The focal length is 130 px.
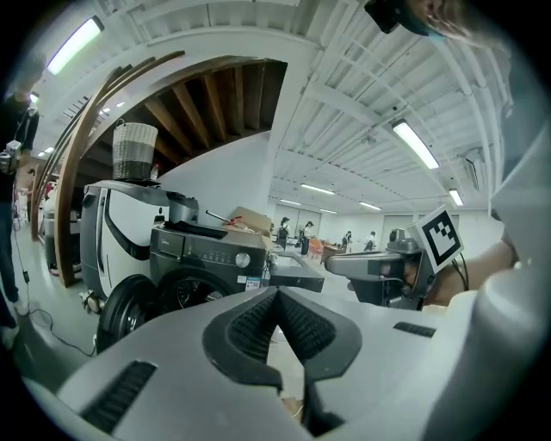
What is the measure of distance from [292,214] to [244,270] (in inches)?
200.88

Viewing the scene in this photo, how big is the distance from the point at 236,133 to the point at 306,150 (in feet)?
4.984

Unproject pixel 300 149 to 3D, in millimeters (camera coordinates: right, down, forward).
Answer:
(537, -1583, 2575)

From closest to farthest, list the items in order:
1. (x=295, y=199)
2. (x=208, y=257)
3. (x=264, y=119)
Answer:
(x=208, y=257) → (x=264, y=119) → (x=295, y=199)

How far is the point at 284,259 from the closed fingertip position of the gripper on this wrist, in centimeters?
160.6

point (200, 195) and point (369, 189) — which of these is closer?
point (200, 195)

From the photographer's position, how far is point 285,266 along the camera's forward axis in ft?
4.409

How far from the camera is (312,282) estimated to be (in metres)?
1.089

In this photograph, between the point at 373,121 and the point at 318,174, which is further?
the point at 318,174

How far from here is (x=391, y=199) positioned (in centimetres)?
388.6

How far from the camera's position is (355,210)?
17.968ft

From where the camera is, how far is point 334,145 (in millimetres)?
2177

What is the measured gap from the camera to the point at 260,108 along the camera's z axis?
147.1 centimetres

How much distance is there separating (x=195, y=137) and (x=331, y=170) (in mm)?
3142

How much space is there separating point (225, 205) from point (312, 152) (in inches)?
84.22

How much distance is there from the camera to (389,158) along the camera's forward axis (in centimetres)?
196.5

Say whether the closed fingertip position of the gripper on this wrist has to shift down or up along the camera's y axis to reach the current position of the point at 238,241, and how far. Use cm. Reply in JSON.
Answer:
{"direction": "down", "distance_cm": 4.8}

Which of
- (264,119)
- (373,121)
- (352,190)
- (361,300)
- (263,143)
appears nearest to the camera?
(361,300)

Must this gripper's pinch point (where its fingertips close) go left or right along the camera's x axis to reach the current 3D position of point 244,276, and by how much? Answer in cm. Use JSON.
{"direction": "left", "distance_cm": 15.5}

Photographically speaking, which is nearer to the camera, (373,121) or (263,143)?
(373,121)

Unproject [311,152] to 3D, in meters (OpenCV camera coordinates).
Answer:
(0.788, -1.545, 2.593)

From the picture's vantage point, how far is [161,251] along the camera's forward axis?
505 mm

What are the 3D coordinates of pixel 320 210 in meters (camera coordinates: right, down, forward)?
(2.103, -0.543, 5.813)

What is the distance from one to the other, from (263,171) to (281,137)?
63.7 centimetres

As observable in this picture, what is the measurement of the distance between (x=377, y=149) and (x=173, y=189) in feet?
11.686

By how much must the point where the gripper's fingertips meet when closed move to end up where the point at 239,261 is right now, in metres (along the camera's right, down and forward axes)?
(-0.168, 0.123, 0.451)

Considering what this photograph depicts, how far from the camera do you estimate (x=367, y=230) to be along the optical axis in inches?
208.98
